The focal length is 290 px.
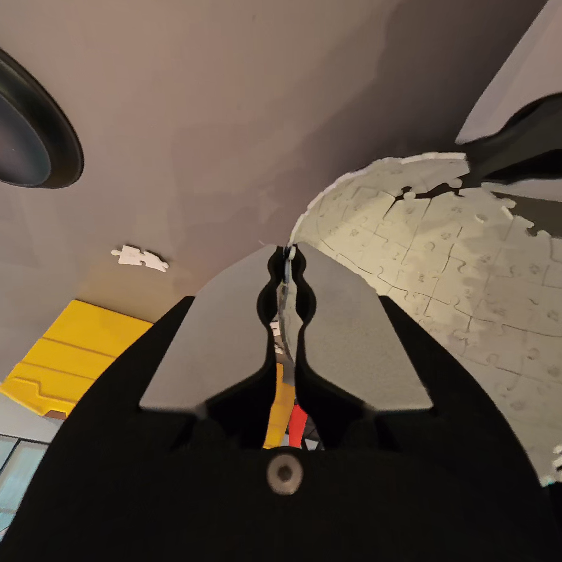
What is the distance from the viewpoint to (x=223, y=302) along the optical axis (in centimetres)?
9.2

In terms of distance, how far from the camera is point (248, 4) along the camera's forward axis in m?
0.10

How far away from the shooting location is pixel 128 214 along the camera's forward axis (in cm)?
20.6

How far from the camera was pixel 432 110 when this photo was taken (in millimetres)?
121

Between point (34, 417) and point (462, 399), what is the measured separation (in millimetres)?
5436

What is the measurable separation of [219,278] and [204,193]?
0.317 feet

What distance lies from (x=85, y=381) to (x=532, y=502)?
34.6 cm

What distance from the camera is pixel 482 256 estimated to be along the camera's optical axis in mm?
149

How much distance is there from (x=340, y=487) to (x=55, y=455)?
0.172 feet

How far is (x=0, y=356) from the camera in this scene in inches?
25.68

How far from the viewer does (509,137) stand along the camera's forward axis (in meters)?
0.10

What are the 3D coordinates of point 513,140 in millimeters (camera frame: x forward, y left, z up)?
(99, -81, 49)

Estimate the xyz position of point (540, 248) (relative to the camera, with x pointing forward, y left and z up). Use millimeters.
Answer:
(129, -116, 15)

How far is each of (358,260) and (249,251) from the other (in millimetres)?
83

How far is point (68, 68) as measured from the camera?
13.1cm

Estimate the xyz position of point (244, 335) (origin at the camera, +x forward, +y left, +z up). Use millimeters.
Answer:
(81, 10, -15)

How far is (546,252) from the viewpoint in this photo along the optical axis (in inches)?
5.01

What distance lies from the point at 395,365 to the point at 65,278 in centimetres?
33.3
